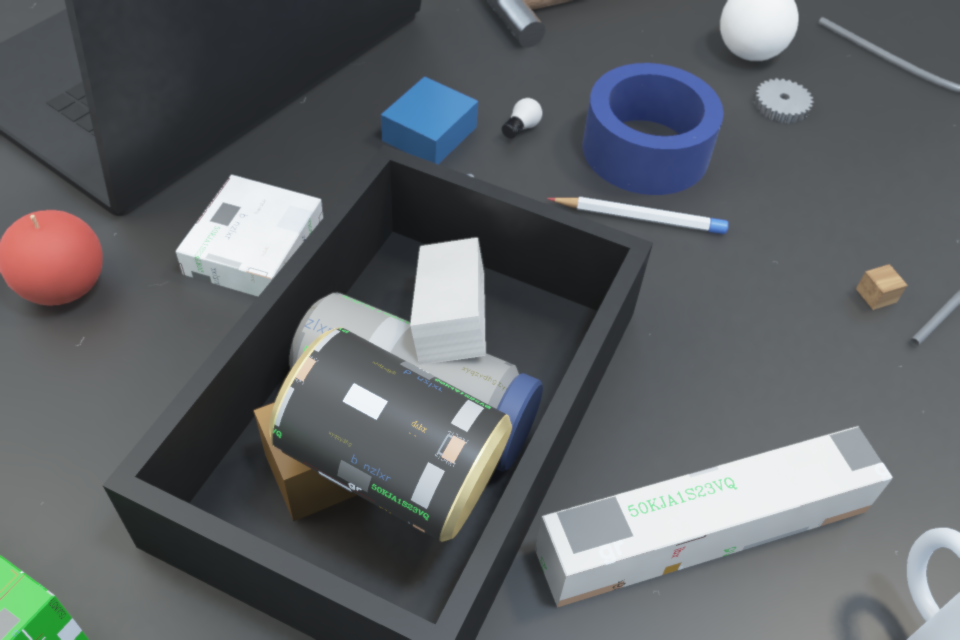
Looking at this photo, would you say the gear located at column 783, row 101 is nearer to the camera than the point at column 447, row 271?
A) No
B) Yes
A) No
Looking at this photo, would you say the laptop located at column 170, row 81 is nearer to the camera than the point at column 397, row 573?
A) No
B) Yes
A) No
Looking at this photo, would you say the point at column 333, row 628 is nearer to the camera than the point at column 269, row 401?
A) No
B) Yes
B) Yes
